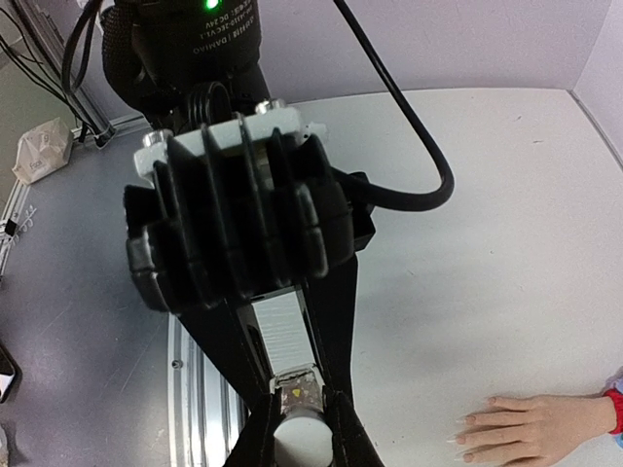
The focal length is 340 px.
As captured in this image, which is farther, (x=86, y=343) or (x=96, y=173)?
(x=96, y=173)

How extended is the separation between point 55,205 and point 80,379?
1.150 ft

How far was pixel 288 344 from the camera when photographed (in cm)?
11.7

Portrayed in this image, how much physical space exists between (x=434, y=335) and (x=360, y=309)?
0.307 ft

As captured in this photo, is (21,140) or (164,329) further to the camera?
(21,140)

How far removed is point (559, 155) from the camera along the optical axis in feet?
1.514

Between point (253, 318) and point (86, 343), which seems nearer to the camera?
point (253, 318)

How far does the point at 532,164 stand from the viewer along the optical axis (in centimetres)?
45.7

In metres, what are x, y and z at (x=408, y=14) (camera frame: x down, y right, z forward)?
(-0.359, 0.169, 0.448)

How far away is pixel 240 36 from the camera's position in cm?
11.0

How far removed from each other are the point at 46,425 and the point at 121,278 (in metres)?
0.262

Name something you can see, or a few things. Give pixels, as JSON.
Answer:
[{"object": "small clear bottle", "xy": [293, 388]}]

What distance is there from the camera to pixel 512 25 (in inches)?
17.68

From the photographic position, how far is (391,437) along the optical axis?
0.310 meters

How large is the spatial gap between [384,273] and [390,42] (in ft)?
1.284

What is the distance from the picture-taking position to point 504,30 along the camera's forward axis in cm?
46.1

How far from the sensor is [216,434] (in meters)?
0.320

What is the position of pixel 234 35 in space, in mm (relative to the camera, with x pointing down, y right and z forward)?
(-74, -26, 108)
